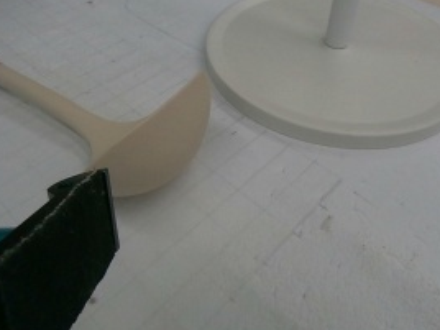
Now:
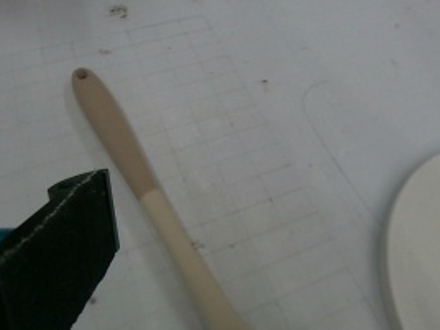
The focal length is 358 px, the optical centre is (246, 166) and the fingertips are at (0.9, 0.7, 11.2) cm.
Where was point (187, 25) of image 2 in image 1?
out of view
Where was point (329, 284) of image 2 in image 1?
[173, 90]
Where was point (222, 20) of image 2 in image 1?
out of view
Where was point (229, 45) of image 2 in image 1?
out of view
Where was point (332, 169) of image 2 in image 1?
[159, 34]
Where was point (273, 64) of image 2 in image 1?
out of view
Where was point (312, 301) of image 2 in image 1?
[162, 102]
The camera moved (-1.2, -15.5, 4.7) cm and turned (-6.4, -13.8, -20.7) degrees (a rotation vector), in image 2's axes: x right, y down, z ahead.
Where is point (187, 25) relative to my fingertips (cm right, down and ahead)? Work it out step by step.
Match in image 1: out of view, so can't triangulate
Depth ≈ 32.4 cm
Right of the camera = (x − centre x) × depth / focal length = (187 − 246) × 32.4 / 358 = -5.3 cm
Down from the camera = (y − centre y) × depth / focal length = (25 − 166) × 32.4 / 358 = -12.8 cm
Offset = (right, down, depth) − fingertips = (-5.3, -12.8, 32.4) − (0.9, 0.7, 11.2) = (-6.2, -13.5, 21.2) cm
Between the fingers? no
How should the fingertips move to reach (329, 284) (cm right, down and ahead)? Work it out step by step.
Match in image 1: (173, 90)
Lens distortion: small
Without the rotation = (173, 90) rotated by (6.4, 13.8, 20.7) degrees = (297, 43)
Shift in y = 43 − 284 = -241 px
Pixels from centre = 43 − 166 = -123 px
Depth = (focal length × move down − pixels from centre × move ahead) / shift = (358 × (-15.5) − (-123) × 4.7) / (-241) = (-5549 − (-578.1)) / (-241) = -4970.9 / (-241) = 20.6 cm
Right of the camera = (x − centre x) × depth / focal length = (329 − 246) × 20.6 / 358 = 4.8 cm
Down from the camera = (y − centre y) × depth / focal length = (284 − 166) × 20.6 / 358 = 6.8 cm
Offset = (right, down, depth) − fingertips = (4.8, 6.8, 20.6) − (0.9, 0.7, 11.2) = (3.9, 6.1, 9.4) cm
Between the fingers? no
